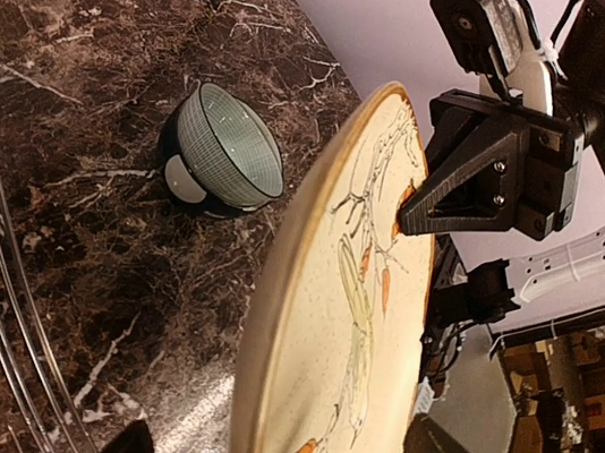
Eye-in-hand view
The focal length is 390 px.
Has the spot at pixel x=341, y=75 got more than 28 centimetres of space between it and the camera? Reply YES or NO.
YES

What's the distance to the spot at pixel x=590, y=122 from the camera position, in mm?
212 millimetres

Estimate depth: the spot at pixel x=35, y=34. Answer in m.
0.266 metres

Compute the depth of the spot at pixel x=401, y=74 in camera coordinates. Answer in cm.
69.4 centimetres

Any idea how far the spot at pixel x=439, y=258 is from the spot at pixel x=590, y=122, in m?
0.536 metres

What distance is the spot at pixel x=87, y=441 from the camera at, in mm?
209 millimetres

